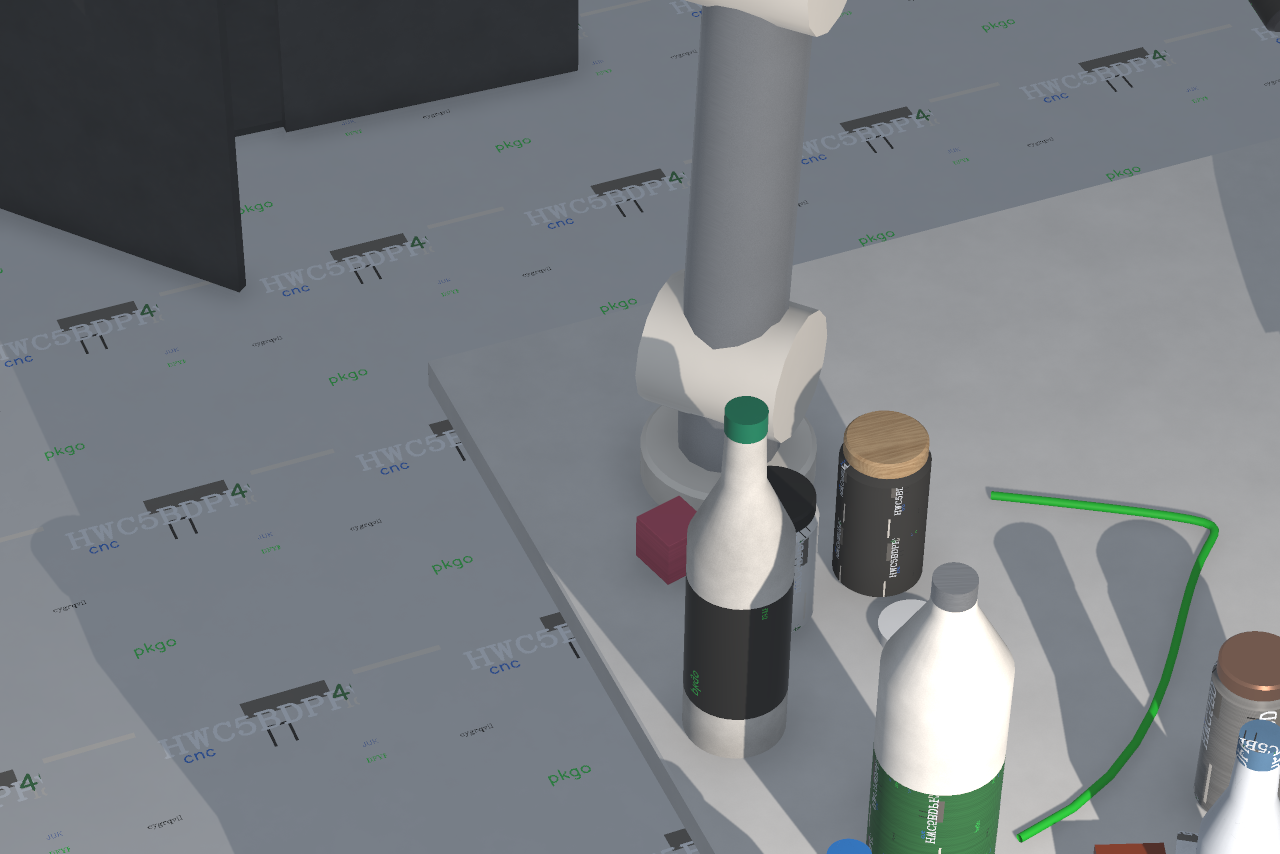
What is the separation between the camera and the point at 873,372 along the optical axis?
9.847ft

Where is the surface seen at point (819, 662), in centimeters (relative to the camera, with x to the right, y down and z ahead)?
(13.3, 17.5, 275.4)

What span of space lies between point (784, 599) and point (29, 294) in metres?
1.698

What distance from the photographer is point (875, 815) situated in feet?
8.200

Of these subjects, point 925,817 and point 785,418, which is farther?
point 785,418

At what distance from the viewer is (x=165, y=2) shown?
3865mm

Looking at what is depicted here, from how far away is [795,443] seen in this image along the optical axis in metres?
2.883

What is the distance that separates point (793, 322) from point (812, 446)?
13.9 centimetres

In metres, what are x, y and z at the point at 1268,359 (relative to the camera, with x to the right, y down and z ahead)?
(0.511, -0.055, 3.019)

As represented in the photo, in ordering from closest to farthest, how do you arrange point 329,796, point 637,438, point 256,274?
point 637,438 < point 329,796 < point 256,274

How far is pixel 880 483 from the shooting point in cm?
272.5

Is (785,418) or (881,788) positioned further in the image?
(785,418)

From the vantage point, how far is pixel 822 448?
2.932 metres

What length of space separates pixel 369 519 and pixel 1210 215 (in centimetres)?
104.6

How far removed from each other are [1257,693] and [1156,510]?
1.140 feet

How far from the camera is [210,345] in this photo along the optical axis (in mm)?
4024

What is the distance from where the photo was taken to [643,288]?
4104 mm
